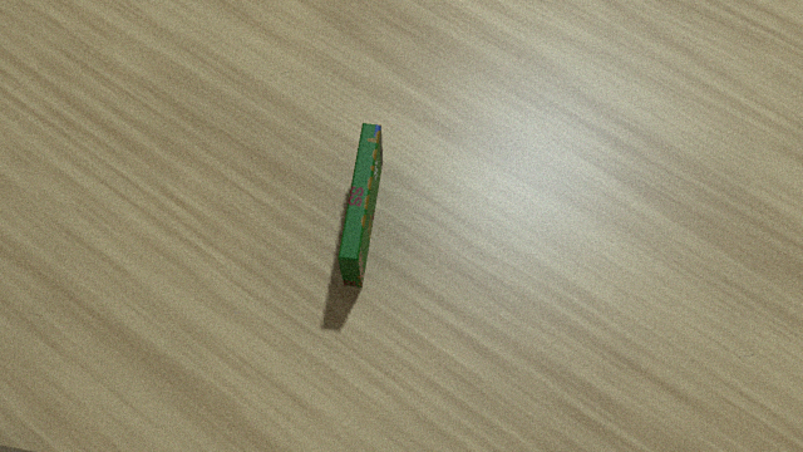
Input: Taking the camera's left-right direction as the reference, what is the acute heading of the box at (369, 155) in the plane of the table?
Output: 82 degrees
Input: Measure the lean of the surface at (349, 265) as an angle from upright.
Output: 1 degree
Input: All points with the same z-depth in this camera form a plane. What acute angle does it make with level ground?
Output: 23 degrees
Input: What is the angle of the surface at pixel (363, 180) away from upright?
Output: 88 degrees
